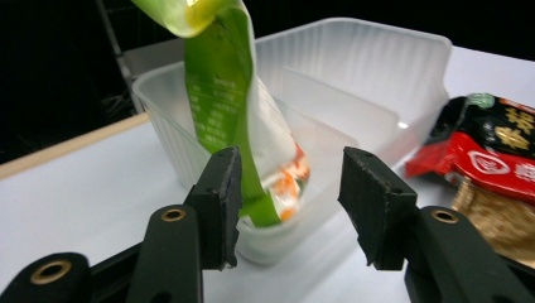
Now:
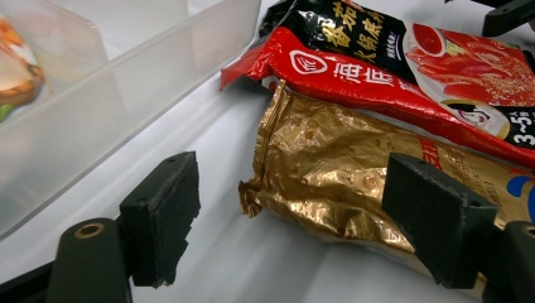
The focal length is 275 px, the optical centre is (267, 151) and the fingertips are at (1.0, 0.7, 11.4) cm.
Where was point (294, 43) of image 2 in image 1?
[472, 146]
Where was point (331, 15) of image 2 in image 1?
[504, 120]
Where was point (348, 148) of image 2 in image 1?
out of view
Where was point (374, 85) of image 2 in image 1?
out of view
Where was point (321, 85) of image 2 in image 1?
[505, 184]
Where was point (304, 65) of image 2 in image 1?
[484, 165]
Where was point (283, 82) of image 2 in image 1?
[468, 180]
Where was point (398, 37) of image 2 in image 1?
out of view
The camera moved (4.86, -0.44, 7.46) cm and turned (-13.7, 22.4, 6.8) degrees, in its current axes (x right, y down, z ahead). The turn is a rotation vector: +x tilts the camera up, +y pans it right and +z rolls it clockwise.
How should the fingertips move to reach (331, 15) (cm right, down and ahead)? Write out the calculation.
In image 1: (504, 120)
Lens distortion: small
Without the rotation = (504, 120) rotated by (13.7, -22.4, -6.8) degrees = (359, 45)
Shift in y = 45 − 15 = 30 px
Pixels from centre = 45 − 151 = -106 px
Depth = (focal length × move down − pixels from centre × move ahead) ÷ shift = (275 × (-0.44) − (-106) × 7.46) ÷ 30 = (-121 − (-790.76)) ÷ 30 = 669.76 ÷ 30 = 22.3 cm
Right of the camera = (x − centre x) × depth ÷ focal length = (331 − 267) × 22.3 ÷ 275 = 5.2 cm
Down from the camera = (y − centre y) × depth ÷ focal length = (15 − 151) × 22.3 ÷ 275 = -11.0 cm
From the fingertips = (right, down, depth) − fingertips = (5.2, -11.0, 22.3) − (1.0, 0.7, 11.4) = (4.2, -11.7, 10.9) cm
Would closing now pinch that exact spot? no
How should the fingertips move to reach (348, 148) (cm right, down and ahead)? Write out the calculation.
In image 1: out of view, so can't triangulate
Estimated depth ≈ 13.4 cm
Right of the camera = (x − centre x) × depth ÷ focal length = (348 − 267) × 13.4 ÷ 275 = 3.9 cm
Down from the camera = (y − centre y) × depth ÷ focal length = (148 − 151) × 13.4 ÷ 275 = -0.1 cm
From the fingertips = (right, down, depth) − fingertips = (3.9, -0.1, 13.4) − (1.0, 0.7, 11.4) = (2.9, -0.8, 2.0) cm
Would closing now pinch that exact spot? no
